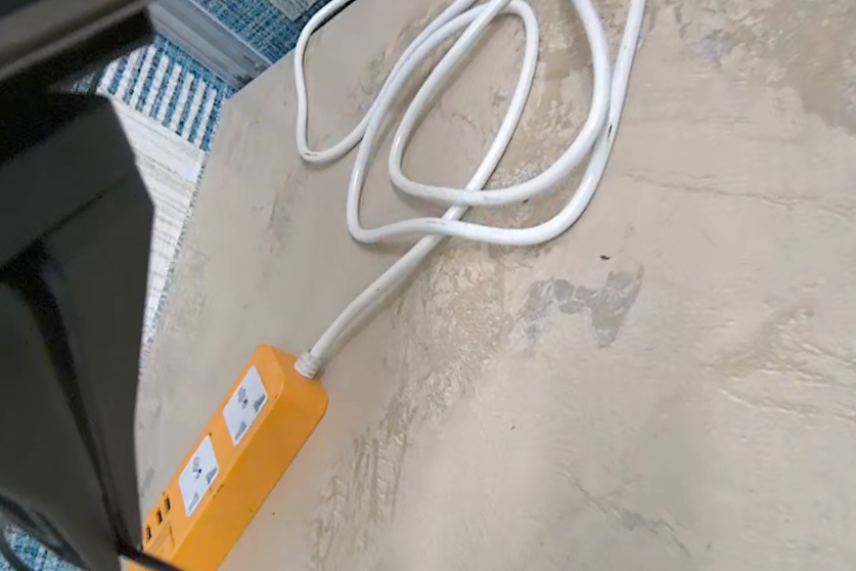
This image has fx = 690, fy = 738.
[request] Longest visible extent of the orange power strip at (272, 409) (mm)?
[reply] 126 mm.
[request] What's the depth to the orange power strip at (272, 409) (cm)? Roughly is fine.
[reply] Estimated at 38 cm.
